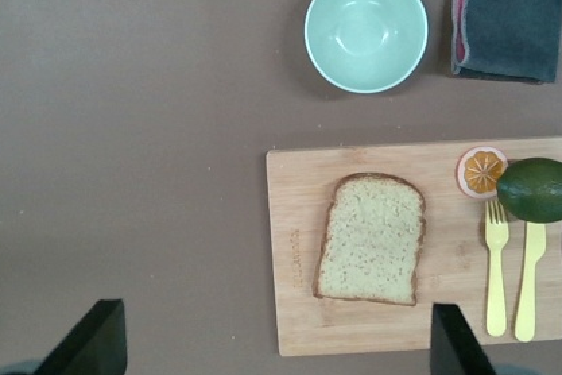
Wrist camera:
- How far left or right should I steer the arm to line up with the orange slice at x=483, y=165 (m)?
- Approximately 0.20 m right.
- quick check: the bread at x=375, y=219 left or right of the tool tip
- Right, I think.
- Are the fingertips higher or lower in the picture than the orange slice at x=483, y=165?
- In the picture, the fingertips appear lower than the orange slice at x=483, y=165.
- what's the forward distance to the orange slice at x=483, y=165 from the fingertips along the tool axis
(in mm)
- 401 mm more.
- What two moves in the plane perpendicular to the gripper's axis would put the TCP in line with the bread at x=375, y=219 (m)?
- It's 0.08 m right and 0.08 m down in the gripper's frame.
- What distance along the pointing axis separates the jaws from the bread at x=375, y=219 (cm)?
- Approx. 39 cm.
